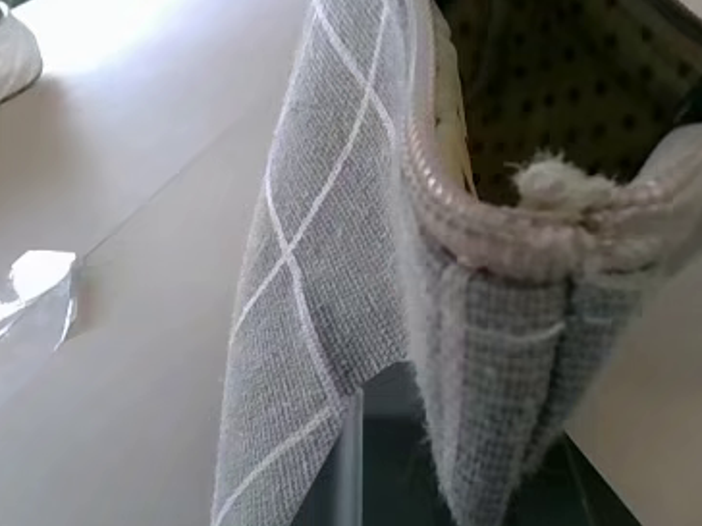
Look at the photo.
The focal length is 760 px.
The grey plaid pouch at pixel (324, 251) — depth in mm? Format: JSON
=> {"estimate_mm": 114}
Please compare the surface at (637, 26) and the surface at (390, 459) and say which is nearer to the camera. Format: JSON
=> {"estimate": "surface at (390, 459)"}
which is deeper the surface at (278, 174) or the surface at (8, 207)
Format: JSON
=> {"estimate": "surface at (8, 207)"}
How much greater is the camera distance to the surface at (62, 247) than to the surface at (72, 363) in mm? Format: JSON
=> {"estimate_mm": 66}
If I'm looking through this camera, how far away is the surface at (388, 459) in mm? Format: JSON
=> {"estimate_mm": 66}
